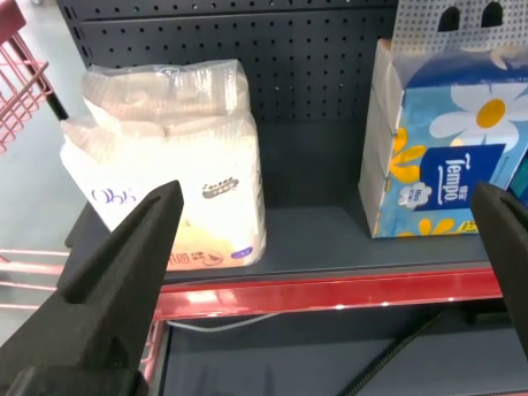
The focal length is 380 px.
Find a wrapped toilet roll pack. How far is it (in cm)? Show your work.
Location: (177, 150)
Edge pixels: (69, 172), (258, 160)
Size in pixels = √((258 − 69)² + (172 − 160)²) = 189 px
True size ≈ 15.5 cm
Depth = focal length × true size / size in pixels = 380 × 15.5 / 189 = 31.2 cm
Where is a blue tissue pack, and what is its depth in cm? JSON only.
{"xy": [458, 150], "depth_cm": 33.0}
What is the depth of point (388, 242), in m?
0.414
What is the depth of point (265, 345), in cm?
68.1
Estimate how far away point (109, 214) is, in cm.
34.1
